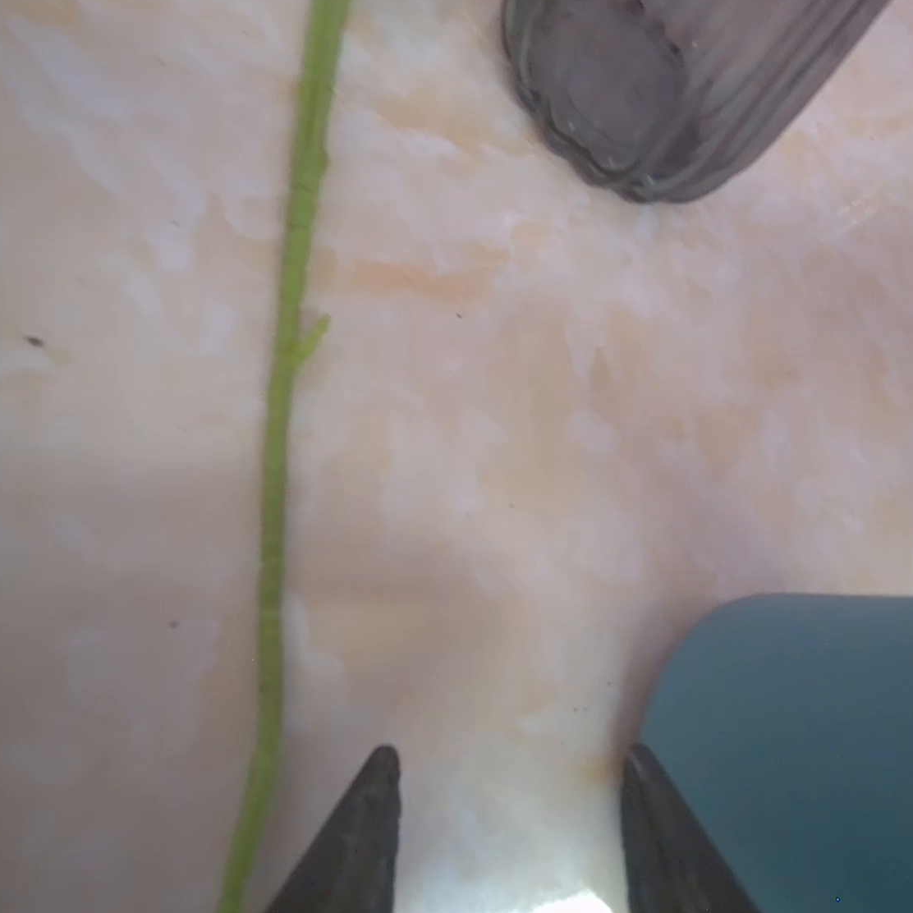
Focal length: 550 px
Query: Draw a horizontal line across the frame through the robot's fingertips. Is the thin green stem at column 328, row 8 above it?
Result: yes
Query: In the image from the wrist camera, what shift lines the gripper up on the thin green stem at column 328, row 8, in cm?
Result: left: 4.9 and up: 12.6
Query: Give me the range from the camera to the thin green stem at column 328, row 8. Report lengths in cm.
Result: 15.9
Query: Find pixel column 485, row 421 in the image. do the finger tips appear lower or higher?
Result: lower
